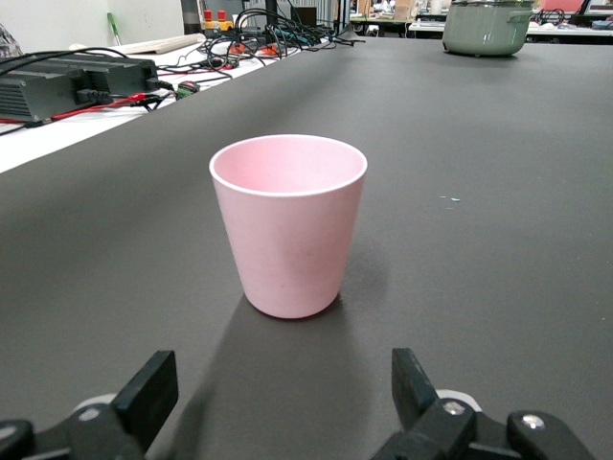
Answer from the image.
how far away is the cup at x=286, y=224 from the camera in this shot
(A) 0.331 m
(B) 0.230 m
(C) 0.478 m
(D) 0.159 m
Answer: D
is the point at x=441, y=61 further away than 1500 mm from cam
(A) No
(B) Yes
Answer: A
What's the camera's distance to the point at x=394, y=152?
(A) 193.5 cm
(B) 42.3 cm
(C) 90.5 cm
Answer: B
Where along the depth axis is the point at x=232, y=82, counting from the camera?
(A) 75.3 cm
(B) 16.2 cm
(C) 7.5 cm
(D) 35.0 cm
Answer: A
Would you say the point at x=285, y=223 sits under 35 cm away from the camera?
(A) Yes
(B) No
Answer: A
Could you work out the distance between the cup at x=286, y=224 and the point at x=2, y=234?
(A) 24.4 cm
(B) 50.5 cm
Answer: A
